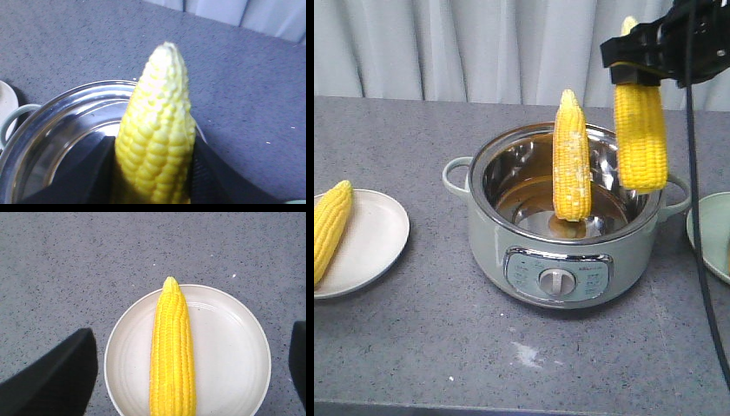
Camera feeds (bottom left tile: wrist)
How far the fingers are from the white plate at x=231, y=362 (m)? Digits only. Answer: 0.281
